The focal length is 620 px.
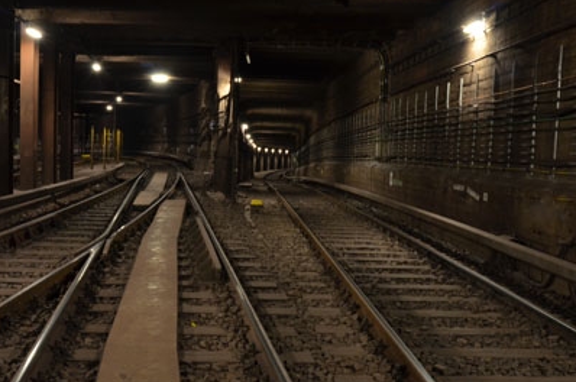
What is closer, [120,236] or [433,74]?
[120,236]

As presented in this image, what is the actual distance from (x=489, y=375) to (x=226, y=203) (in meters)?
12.8

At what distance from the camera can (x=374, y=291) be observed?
7.50 metres

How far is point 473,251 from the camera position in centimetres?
1065

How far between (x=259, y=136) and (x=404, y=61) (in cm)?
4514

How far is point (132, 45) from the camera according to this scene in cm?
2303

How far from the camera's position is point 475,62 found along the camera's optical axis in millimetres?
11759

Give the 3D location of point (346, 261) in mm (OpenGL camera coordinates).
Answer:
(892, -1072, -9394)

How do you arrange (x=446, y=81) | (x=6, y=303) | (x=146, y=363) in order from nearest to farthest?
(x=146, y=363) < (x=6, y=303) < (x=446, y=81)

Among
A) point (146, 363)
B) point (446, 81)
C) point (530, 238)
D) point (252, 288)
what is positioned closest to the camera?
point (146, 363)

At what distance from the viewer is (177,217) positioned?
1303 cm

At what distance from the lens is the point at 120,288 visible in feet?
23.8

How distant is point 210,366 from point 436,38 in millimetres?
11540

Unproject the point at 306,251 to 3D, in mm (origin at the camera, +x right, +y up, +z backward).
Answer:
(299, -1002, -10250)

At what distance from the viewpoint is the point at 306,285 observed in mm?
7781

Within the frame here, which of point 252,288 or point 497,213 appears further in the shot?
point 497,213

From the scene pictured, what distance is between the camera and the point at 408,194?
50.8 ft

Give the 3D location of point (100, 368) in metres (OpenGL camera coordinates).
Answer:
(-1.36, -1.29, -4.43)

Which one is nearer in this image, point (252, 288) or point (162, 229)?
point (252, 288)

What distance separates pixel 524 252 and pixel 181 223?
7075 mm

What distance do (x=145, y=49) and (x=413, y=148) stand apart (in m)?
13.2

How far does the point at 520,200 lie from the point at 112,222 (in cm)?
751

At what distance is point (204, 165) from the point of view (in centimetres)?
2496
